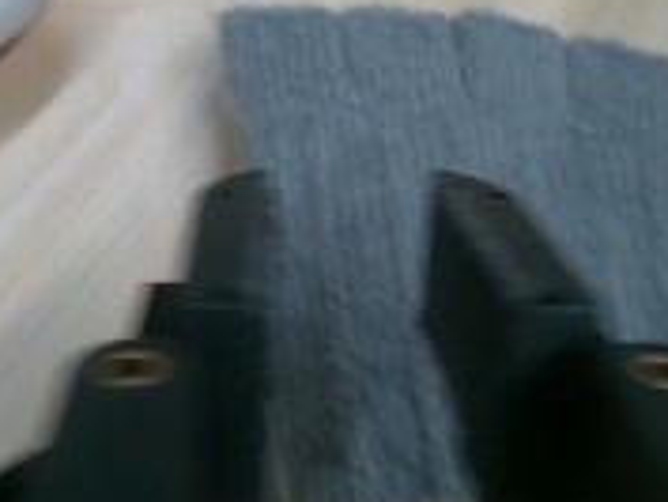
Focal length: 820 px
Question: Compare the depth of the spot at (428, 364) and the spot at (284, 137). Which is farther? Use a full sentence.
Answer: Of the spot at (428, 364) and the spot at (284, 137), the camera is farther from the spot at (284, 137).

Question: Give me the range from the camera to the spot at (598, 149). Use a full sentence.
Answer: Looking through the camera, the spot at (598, 149) is about 16.3 centimetres away.

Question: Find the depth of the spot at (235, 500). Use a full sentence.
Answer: The spot at (235, 500) is at a depth of 8.1 centimetres.

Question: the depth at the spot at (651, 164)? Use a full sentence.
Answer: The camera sees the spot at (651, 164) at a depth of 16.4 centimetres.

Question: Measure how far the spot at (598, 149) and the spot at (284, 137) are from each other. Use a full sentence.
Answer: From the spot at (598, 149) to the spot at (284, 137) it is 6.2 centimetres.

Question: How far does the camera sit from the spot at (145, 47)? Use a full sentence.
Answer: Along the camera's viewing axis, the spot at (145, 47) is 16.7 centimetres out.

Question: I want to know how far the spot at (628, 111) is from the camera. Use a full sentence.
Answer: Relative to the camera, the spot at (628, 111) sits at a depth of 17.0 centimetres.

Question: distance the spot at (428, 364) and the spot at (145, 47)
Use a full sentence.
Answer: Measured point to point, the spot at (428, 364) and the spot at (145, 47) are 9.0 centimetres apart.

